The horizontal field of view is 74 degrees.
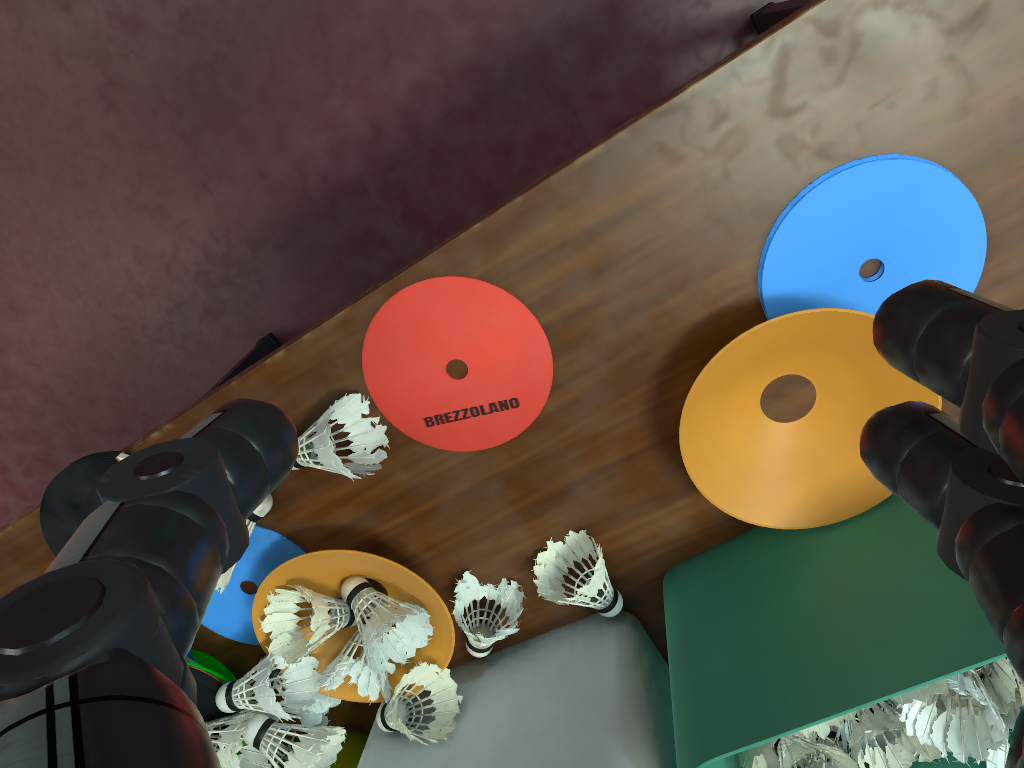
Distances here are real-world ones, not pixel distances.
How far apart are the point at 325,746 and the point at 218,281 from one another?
913mm

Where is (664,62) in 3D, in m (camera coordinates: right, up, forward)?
(0.241, 0.508, 1.077)

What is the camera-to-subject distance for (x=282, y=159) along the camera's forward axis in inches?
46.34

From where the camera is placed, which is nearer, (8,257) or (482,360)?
(482,360)

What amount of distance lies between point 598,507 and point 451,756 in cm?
23.9

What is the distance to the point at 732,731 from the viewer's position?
42.7cm

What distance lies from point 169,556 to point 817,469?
52.2cm

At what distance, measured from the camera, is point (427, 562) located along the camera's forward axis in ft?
2.038

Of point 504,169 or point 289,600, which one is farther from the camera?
point 504,169

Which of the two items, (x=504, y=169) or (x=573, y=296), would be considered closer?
(x=573, y=296)

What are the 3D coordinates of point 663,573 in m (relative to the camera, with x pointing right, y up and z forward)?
(0.136, -0.170, 0.611)

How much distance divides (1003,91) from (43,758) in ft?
1.812

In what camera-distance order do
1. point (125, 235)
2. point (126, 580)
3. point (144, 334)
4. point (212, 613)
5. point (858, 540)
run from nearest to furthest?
point (126, 580)
point (858, 540)
point (212, 613)
point (125, 235)
point (144, 334)

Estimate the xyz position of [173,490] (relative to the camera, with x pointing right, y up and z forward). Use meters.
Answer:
(-0.051, -0.016, 0.103)

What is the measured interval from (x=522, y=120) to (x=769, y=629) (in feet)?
2.966

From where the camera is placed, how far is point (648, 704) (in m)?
0.530

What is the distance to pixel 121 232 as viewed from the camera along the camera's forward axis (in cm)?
125.1

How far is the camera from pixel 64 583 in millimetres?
82

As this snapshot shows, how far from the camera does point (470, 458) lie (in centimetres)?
57.0

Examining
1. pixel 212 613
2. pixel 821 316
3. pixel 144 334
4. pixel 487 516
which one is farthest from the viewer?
pixel 144 334

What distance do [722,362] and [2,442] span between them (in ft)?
5.253

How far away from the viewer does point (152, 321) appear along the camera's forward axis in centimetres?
132.6

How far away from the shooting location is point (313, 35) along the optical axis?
42.91 inches
